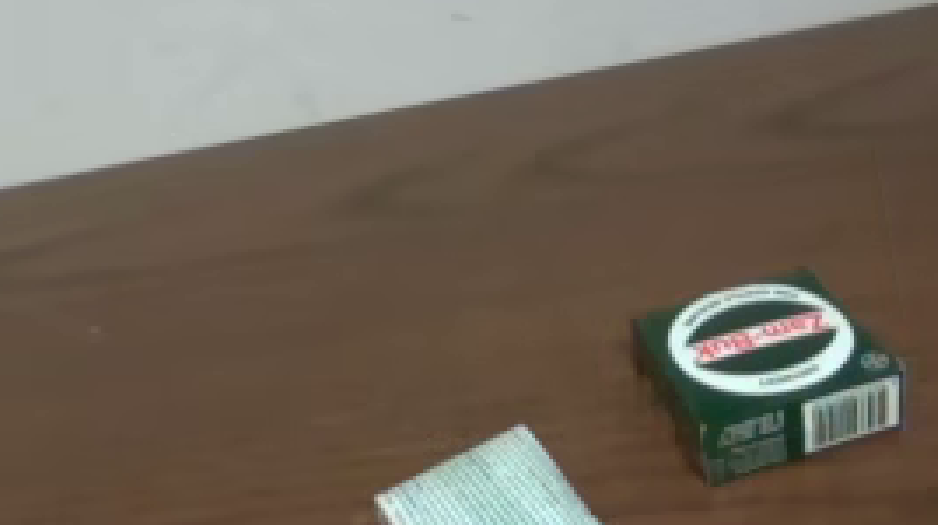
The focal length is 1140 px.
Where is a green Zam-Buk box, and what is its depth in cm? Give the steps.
Location: (778, 379)
Endpoints: (666, 404), (873, 338)
Apparent size = √((873 - 666)² + (404 - 338)²) = 217 px
Real size ≈ 6.5 cm
Depth = focal length · real size / apparent size = 1140 · 6.5 / 217 = 34.1 cm
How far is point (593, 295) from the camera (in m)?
0.43
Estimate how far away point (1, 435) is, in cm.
43.3
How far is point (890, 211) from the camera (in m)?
0.44
